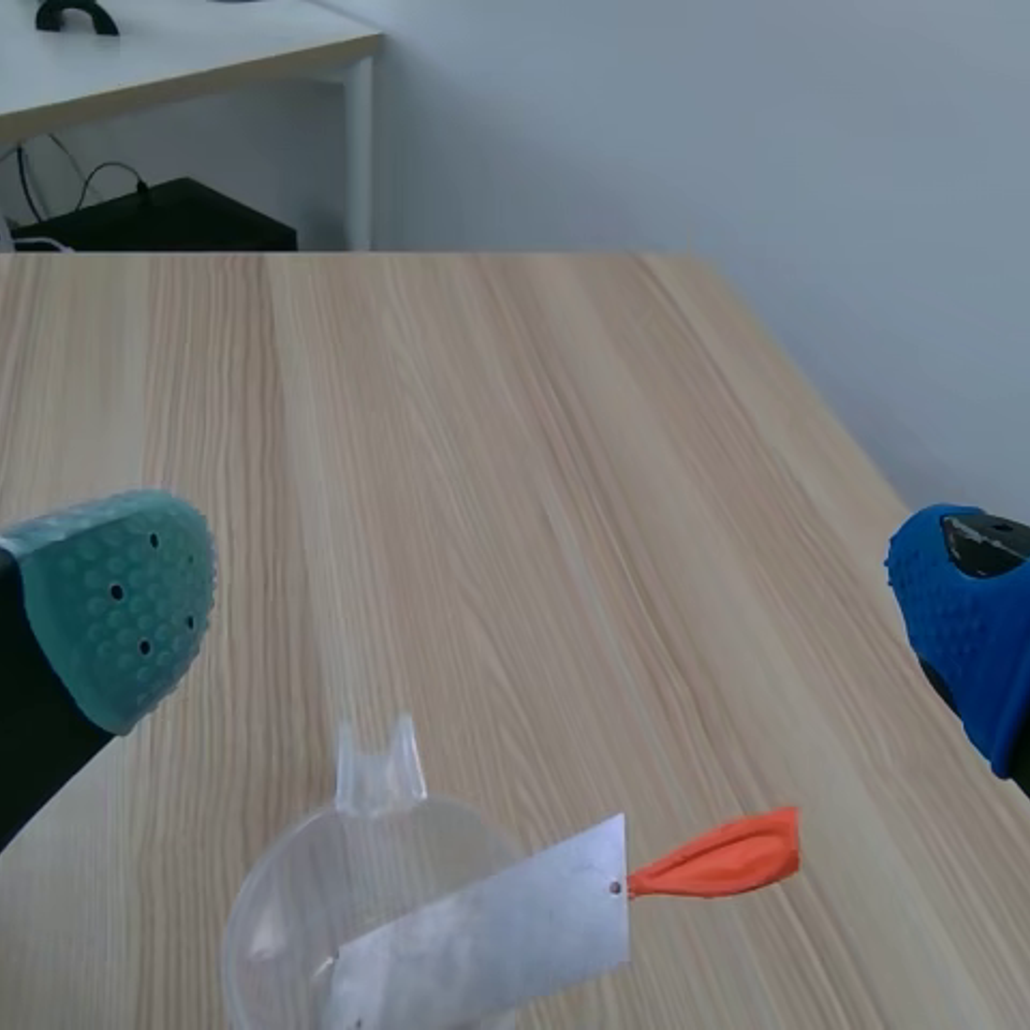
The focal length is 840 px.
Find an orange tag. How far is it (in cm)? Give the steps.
Location: (743, 857)
Edges: (708, 833), (724, 895)
Apparent size = √((724 - 708)² + (895 - 833)²) = 64 px
Physical size ≈ 1.6 cm
Depth = focal length · physical size / apparent size = 840 · 1.6 / 64 = 21.0 cm
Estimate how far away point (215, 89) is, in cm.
110.9
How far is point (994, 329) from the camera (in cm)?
86.5
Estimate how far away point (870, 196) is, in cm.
89.0
